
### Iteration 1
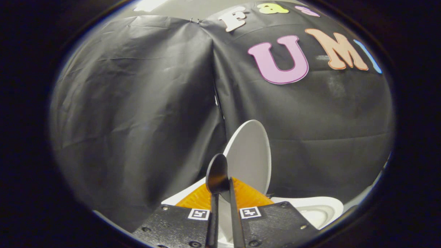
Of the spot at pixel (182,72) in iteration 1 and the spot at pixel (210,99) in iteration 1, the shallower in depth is the spot at pixel (182,72) in iteration 1.

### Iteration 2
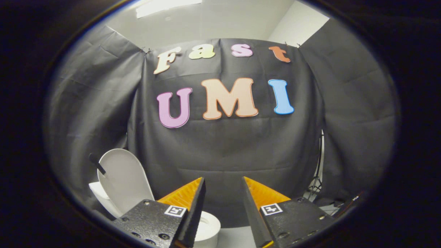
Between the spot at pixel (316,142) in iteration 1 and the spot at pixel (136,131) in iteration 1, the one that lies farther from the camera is the spot at pixel (316,142) in iteration 1.
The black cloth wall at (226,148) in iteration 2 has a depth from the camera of 652 mm.
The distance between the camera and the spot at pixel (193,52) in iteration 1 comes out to 480 mm.
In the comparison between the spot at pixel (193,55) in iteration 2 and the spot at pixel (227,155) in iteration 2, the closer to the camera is the spot at pixel (227,155) in iteration 2.
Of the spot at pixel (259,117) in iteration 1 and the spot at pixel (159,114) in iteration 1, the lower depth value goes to the spot at pixel (159,114) in iteration 1.
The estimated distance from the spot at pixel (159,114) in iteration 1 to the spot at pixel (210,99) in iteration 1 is 248 mm.
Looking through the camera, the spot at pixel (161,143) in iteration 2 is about 682 mm away.
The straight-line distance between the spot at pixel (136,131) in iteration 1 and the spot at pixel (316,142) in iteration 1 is 690 mm.
